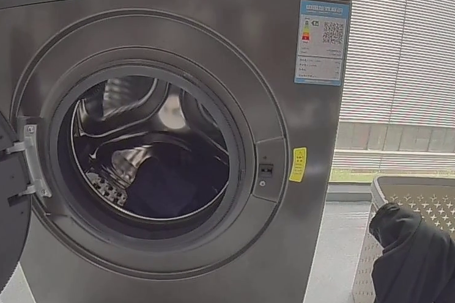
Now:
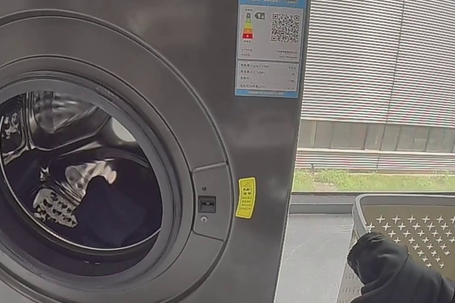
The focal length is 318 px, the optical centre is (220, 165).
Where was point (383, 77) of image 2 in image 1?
[385, 76]
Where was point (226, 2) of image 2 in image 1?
[291, 12]
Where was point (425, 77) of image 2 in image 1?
[429, 76]
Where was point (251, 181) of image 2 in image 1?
[303, 150]
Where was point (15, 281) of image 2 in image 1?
[80, 250]
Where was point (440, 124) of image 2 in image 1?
[443, 119]
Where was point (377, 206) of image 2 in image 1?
[391, 186]
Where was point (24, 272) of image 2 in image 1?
[91, 239]
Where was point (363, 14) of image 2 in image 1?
[373, 18]
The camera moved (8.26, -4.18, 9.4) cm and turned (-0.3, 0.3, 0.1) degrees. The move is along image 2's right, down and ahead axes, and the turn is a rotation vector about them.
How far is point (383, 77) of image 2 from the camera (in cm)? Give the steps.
In image 1: (385, 76)
Lens distortion: too large to triangulate
Depth: about 109.3 cm
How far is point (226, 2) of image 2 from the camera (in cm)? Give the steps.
In image 1: (291, 12)
Lens distortion: too large to triangulate
Depth: about 28.7 cm
